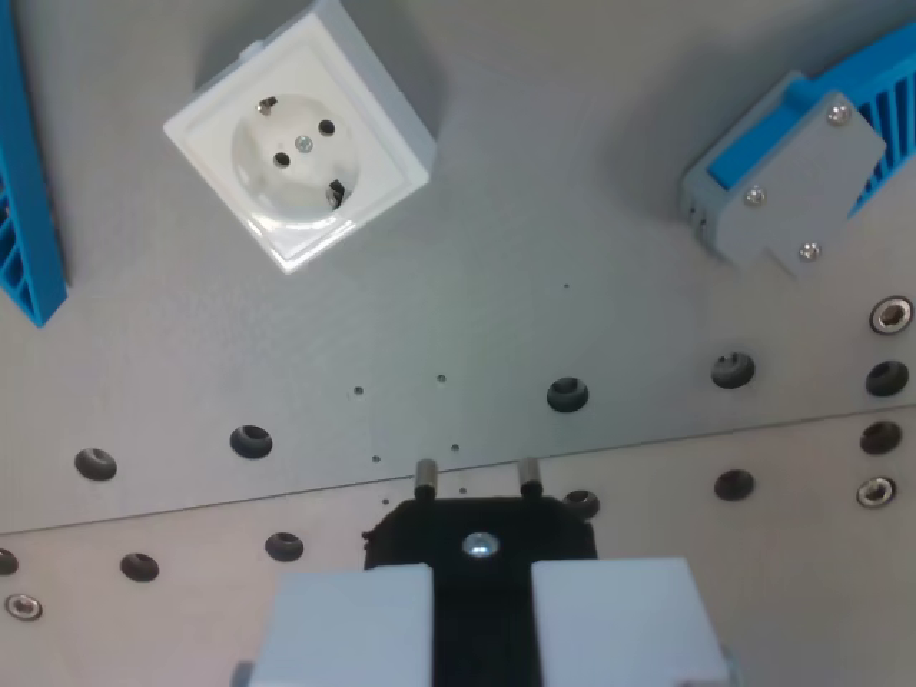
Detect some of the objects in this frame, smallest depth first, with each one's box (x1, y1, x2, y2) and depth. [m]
- white power socket: [165, 0, 435, 273], 0.287 m
- blue plastic part: [708, 23, 916, 215], 0.290 m
- blue plastic part: [0, 0, 67, 326], 0.312 m

